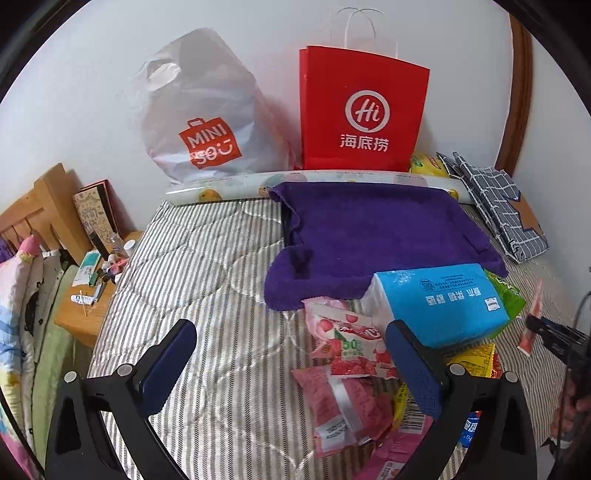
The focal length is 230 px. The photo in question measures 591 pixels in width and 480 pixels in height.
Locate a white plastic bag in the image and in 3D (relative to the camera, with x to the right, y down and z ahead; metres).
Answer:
(203, 111), at (-0.134, -0.222, 0.276)

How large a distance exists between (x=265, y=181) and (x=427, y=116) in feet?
1.511

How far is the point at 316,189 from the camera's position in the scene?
0.359 meters

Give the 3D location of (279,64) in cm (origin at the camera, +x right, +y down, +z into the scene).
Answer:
(-2.5, -40.3, 34.8)

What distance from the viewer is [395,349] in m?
0.093

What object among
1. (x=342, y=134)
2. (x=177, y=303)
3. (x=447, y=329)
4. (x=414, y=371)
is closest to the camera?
(x=414, y=371)

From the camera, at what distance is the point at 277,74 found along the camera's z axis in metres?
0.365

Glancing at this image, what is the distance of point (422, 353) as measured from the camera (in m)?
0.073

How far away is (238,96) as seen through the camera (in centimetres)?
27.5

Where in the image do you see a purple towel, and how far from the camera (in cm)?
[369, 229], 32.6 cm

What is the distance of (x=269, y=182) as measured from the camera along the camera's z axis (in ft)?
1.181

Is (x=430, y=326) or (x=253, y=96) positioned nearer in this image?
(x=430, y=326)

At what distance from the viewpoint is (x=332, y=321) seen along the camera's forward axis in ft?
0.582

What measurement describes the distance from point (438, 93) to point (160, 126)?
0.627m

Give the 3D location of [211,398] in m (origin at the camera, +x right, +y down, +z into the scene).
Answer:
(-0.073, 0.130, 0.170)

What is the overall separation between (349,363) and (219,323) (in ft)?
0.474

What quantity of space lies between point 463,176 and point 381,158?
8.87 inches

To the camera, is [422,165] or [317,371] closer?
[317,371]

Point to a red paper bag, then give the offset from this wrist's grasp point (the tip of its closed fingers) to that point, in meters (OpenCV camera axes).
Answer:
[364, 111], offset (0.130, -0.293, 0.199)

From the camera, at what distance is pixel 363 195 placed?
369 mm
